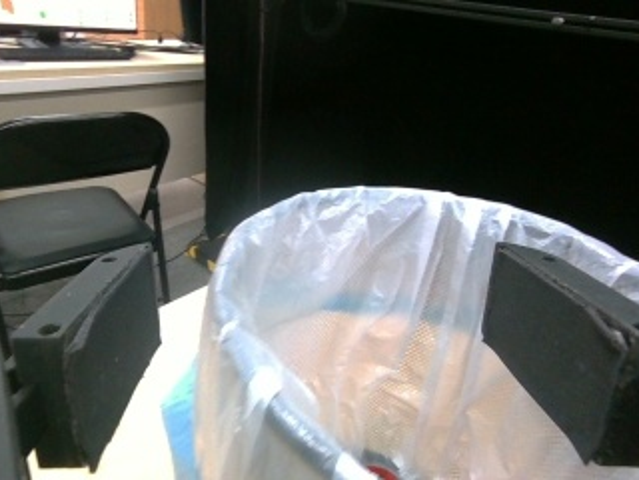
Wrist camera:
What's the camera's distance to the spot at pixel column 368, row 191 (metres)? About 0.290m.
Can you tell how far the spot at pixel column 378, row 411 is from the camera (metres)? I'd say 0.366m.
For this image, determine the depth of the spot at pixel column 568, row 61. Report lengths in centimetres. About 114.6cm.
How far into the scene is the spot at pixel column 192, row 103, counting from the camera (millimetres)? Close to 1819mm.
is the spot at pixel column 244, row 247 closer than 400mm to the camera yes
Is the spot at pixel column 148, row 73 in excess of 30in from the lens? yes
